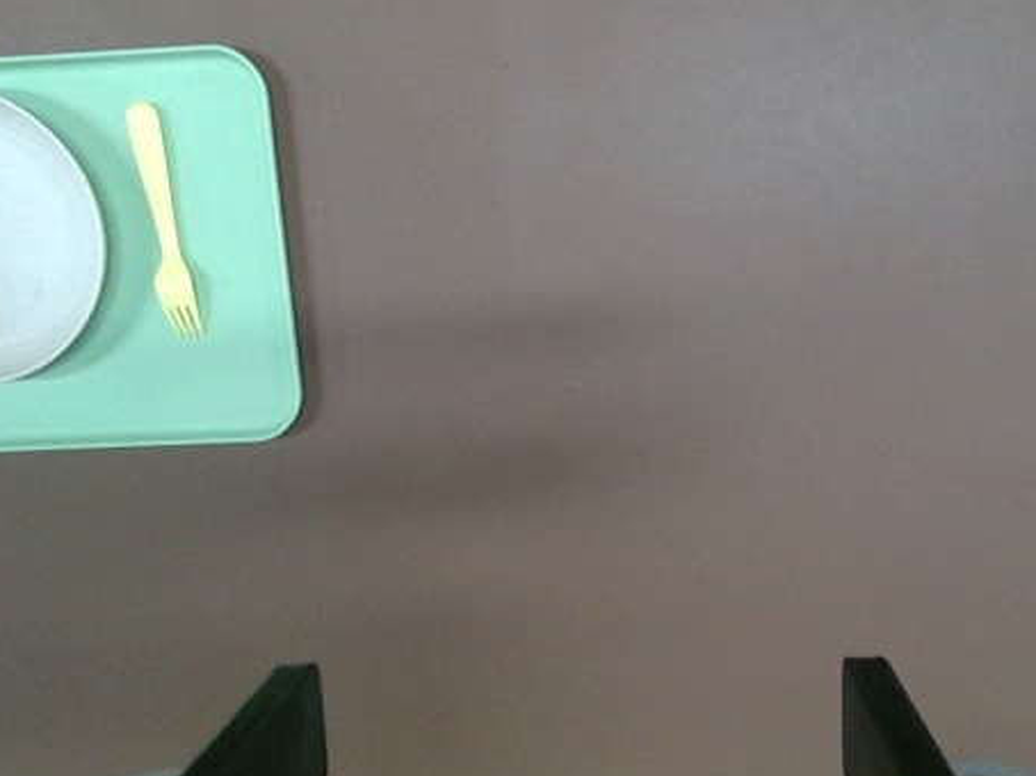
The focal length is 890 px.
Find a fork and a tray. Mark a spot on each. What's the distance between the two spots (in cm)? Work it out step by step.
Fork: pixel (147, 140), depth ≈ 58.2 cm
Tray: pixel (131, 386), depth ≈ 61.6 cm
Offset across the image ≈ 16.8 cm
Depth offset = 61.6 - 58.2 = 3.4 cm
Total distance = √(offset across the image² + depth offset²) = √(16.8² + 3.4²) = 17.1 cm
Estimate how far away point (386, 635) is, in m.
0.646
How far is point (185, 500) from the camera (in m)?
0.634
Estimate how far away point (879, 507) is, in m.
0.617
